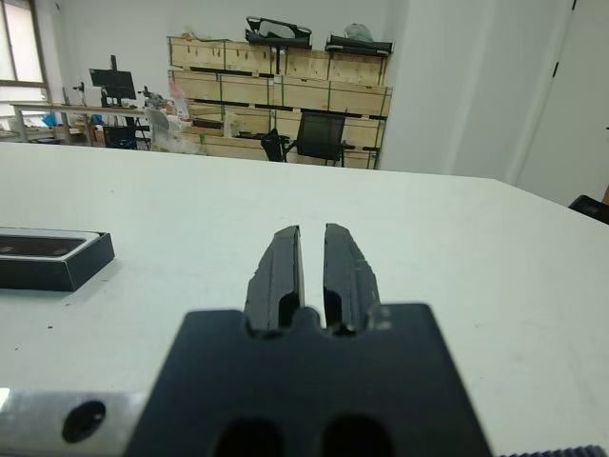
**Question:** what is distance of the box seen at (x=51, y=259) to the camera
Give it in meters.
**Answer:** ~0.172 m.

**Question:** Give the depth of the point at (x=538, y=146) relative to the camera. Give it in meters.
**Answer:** ~2.446 m.

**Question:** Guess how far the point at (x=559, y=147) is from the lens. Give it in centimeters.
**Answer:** ~222.1 cm.

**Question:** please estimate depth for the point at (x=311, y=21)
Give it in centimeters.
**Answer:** ~286.6 cm.

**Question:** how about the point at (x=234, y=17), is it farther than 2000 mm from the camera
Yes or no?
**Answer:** Yes.

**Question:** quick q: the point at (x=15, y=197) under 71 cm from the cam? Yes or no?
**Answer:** Yes.

